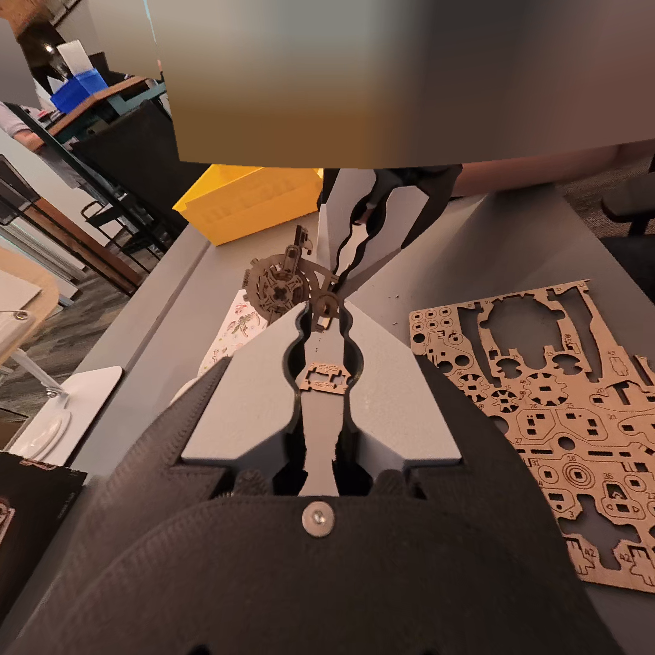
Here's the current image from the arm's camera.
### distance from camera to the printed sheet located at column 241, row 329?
36.5 cm

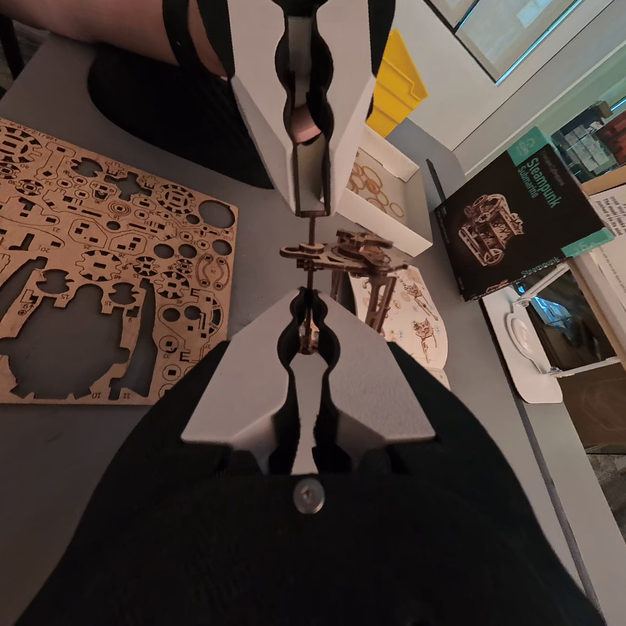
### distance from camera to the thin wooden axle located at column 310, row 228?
13.3 cm

